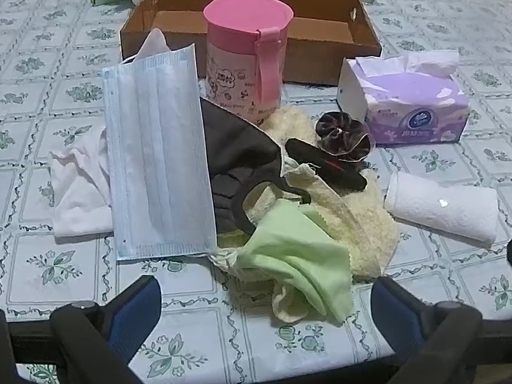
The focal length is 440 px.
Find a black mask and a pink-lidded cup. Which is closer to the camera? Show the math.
Black mask: pixel (240, 158), depth ≈ 36.3 cm
Pink-lidded cup: pixel (246, 58), depth ≈ 42.0 cm
Comparison: 36.3 < 42.0
Closer to the camera: black mask
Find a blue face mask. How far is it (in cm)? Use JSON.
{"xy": [158, 158], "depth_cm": 35.9}
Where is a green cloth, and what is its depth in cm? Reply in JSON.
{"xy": [299, 258], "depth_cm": 32.0}
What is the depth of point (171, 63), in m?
0.363
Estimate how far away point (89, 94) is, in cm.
51.8
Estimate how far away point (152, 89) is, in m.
0.363
